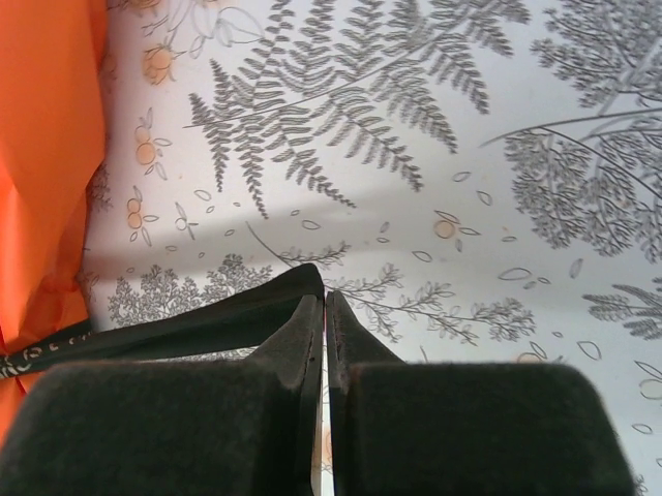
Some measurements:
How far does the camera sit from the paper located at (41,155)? 17.9 centimetres
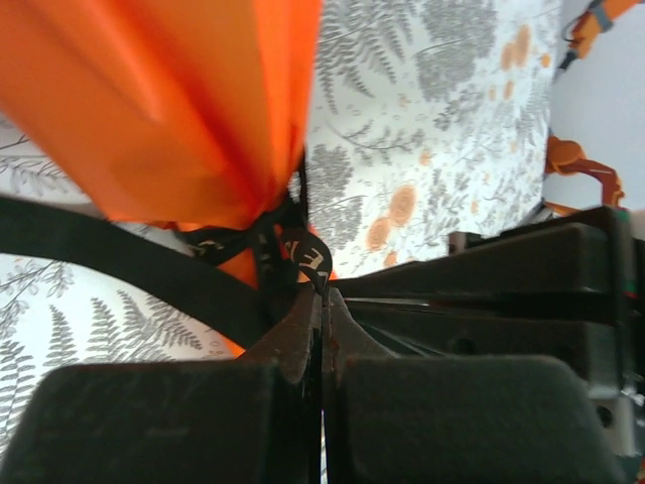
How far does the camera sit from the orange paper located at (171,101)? 13.1 centimetres
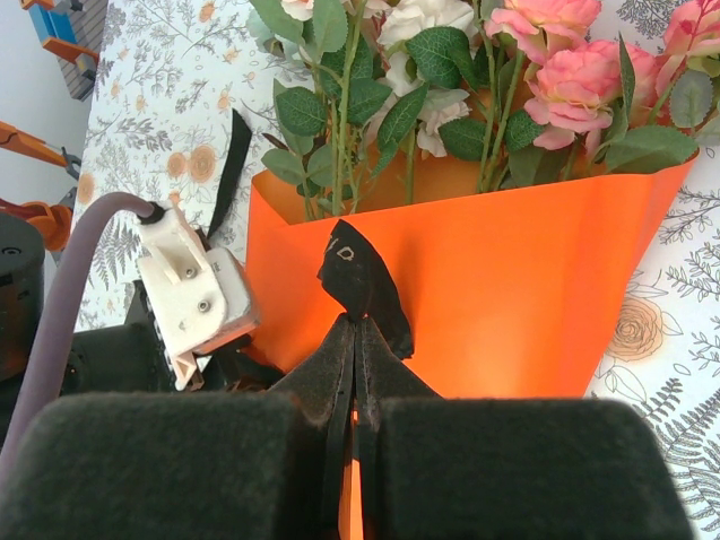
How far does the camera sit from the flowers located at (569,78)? 23.7 centimetres
